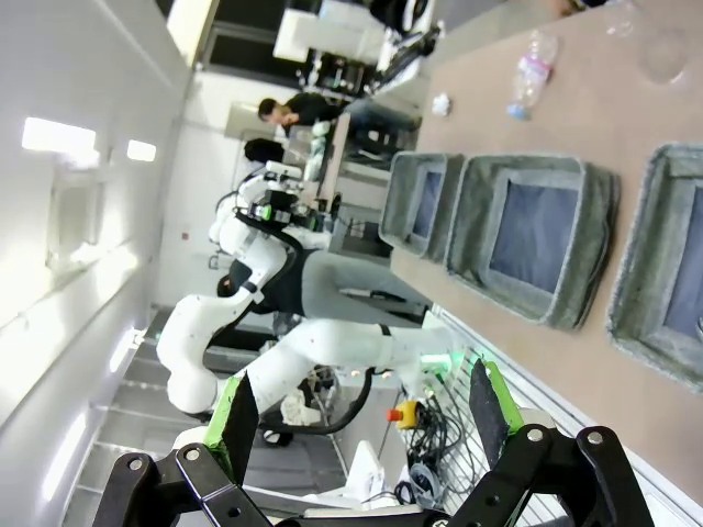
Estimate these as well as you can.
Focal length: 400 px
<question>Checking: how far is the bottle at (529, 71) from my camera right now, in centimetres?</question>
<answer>57.2 centimetres</answer>
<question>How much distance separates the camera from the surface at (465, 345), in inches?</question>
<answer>38.1 inches</answer>
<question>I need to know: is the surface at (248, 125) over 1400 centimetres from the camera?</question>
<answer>No</answer>
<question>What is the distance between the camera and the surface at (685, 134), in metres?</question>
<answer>0.331 metres</answer>
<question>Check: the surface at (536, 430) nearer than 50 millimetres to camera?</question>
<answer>No</answer>
